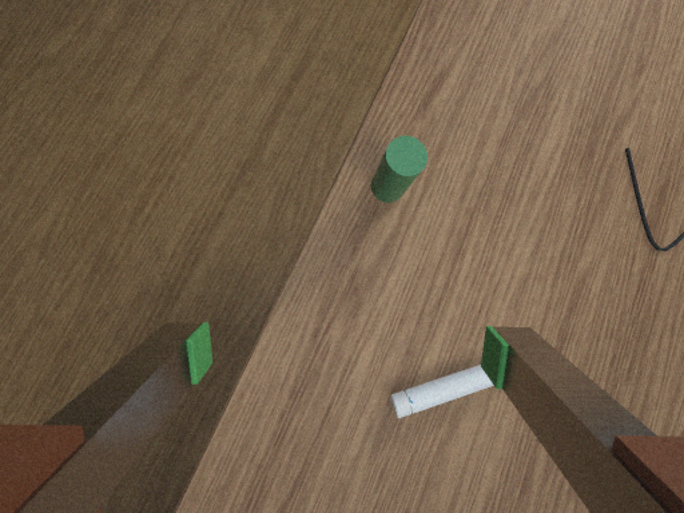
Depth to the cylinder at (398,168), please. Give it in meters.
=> It's roughly 0.210 m from the lens.
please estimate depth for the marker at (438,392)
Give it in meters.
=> The camera is 0.232 m from the marker at (438,392).
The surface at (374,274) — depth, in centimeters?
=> 25.6 cm from the camera.
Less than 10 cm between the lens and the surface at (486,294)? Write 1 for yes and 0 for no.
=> 0
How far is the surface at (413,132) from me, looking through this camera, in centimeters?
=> I'd estimate 27.6 cm.
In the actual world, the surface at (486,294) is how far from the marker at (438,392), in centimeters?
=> It comes to 8.6 cm.
